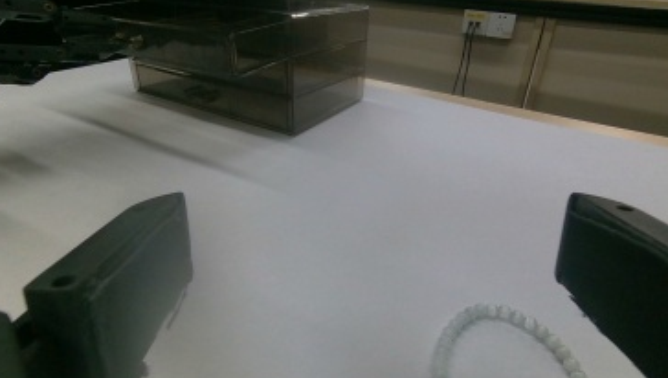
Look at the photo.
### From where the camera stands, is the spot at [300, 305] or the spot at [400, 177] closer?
spot at [300, 305]

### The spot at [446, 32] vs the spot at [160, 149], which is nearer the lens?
spot at [160, 149]

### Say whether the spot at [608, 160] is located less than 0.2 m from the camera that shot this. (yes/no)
no

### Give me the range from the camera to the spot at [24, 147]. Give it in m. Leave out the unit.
0.331

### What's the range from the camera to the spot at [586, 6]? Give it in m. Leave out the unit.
1.204

